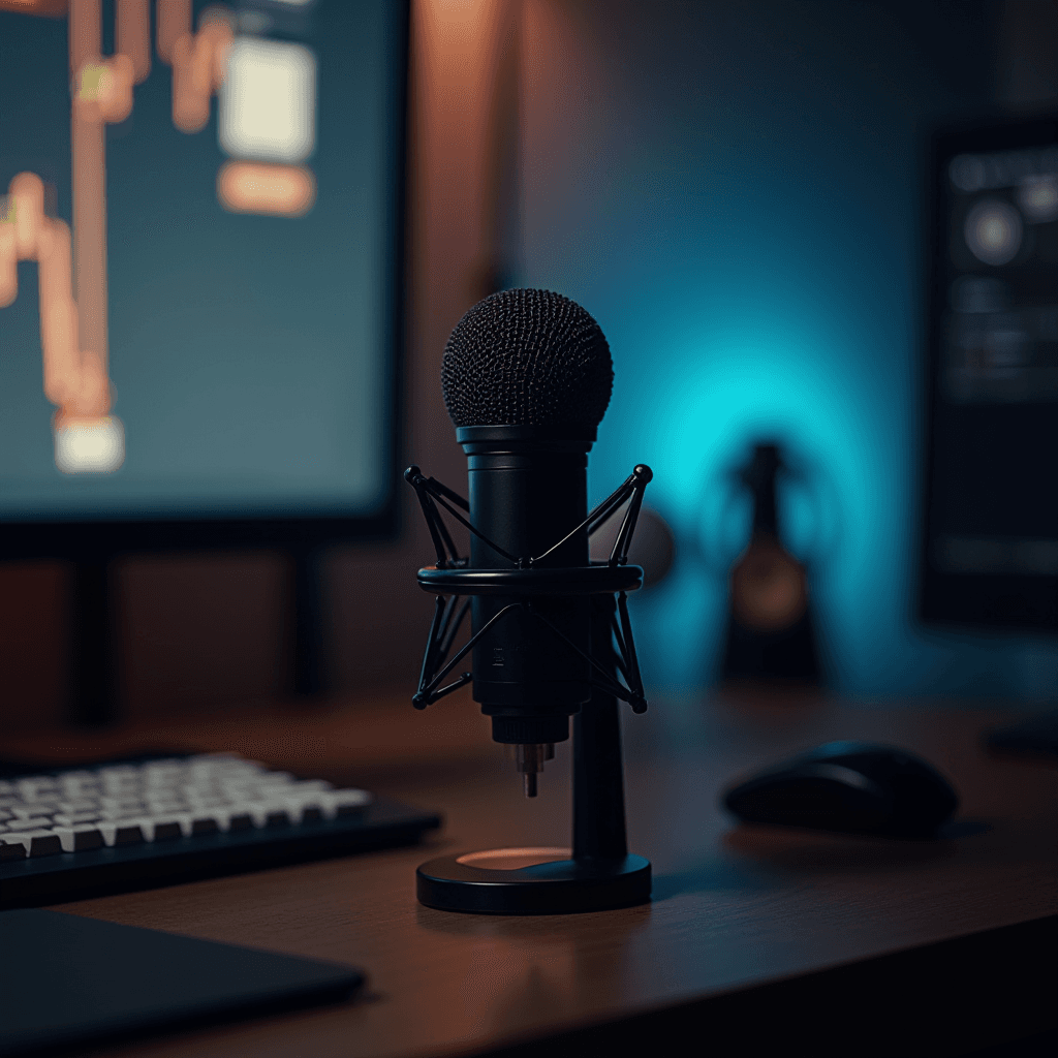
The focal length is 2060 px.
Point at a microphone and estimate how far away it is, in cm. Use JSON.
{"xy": [535, 599], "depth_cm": 83.3}
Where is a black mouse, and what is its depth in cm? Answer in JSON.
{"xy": [848, 792], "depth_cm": 96.4}
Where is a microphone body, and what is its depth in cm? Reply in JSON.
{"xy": [530, 527], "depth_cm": 83.4}
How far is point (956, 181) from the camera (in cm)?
137.0
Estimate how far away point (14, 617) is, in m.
1.359
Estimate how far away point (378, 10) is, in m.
1.269
